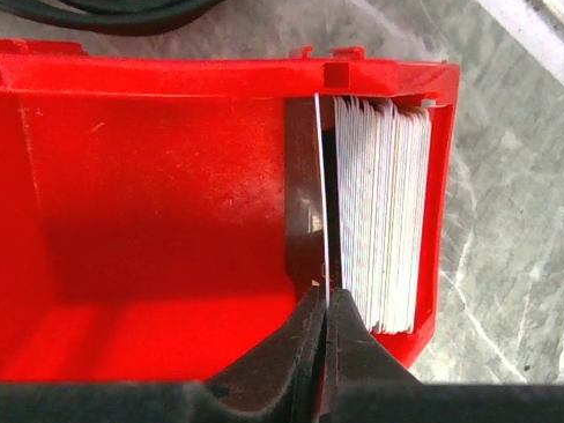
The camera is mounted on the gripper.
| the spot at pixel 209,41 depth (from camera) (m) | 0.211 |
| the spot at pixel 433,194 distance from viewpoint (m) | 0.179 |
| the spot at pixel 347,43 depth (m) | 0.214 |
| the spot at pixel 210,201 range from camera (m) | 0.222 |
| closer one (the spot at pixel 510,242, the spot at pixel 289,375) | spot at pixel 289,375 |
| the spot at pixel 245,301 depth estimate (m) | 0.235 |
